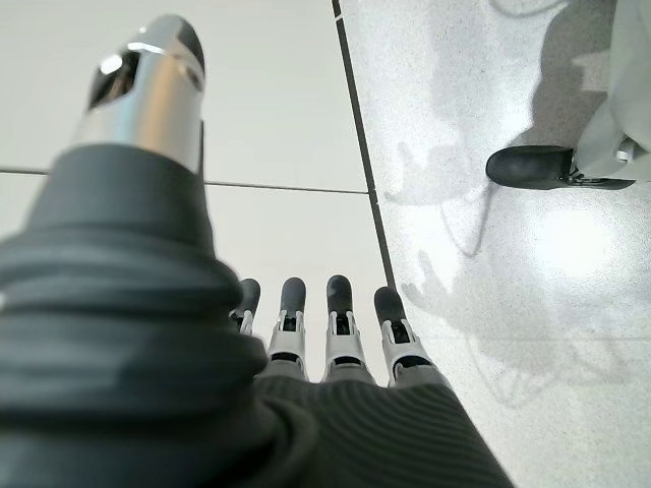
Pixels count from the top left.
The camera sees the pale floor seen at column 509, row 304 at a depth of 0.56 m.
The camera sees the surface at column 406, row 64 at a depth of 0.63 m.
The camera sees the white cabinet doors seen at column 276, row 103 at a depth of 0.39 m.
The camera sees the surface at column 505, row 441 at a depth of 0.58 m.
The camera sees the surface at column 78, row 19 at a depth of 0.22 m.
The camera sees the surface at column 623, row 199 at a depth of 0.47 m.
